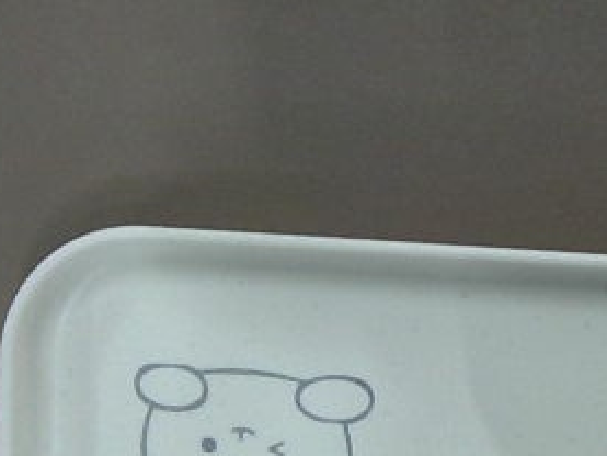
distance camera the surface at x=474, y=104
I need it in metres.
0.241 metres
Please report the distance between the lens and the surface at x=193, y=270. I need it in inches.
10.0 inches
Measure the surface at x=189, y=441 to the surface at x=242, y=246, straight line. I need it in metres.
0.052 metres
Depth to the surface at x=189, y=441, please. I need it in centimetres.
26.0 centimetres
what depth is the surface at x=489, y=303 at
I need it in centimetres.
24.1 centimetres
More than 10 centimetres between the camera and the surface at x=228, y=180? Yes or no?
yes
